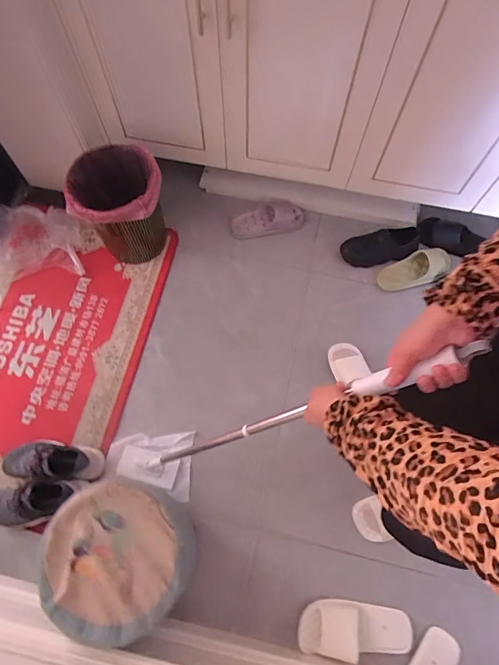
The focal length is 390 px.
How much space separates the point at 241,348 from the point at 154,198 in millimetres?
500

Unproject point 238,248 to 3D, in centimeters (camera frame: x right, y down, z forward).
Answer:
(-3.9, -30.3, 141.7)

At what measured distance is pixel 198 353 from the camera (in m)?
1.22

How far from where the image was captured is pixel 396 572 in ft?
3.32

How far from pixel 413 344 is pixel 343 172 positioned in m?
0.92

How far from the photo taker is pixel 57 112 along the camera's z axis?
124.5 centimetres

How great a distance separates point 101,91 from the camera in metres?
1.20

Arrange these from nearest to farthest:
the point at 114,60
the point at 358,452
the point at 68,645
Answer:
the point at 358,452
the point at 68,645
the point at 114,60

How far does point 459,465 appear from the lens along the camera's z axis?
0.961 feet

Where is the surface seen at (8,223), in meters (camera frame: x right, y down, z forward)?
(-0.802, -0.361, 1.311)

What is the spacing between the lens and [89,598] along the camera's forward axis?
0.74 meters

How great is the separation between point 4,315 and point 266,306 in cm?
85.2

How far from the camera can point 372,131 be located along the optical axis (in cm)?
106.2

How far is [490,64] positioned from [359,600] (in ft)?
4.20

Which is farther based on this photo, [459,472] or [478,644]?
[478,644]

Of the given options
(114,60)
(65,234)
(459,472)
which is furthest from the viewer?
(65,234)

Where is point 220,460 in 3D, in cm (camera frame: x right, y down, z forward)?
(-8.2, 35.7, 110.3)

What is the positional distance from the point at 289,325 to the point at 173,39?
902 millimetres

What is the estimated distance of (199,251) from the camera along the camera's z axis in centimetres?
140.0

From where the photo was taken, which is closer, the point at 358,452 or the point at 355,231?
the point at 358,452

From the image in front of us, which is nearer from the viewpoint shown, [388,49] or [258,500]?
[388,49]

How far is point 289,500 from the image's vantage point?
1077 mm

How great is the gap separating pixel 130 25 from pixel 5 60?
35.6cm
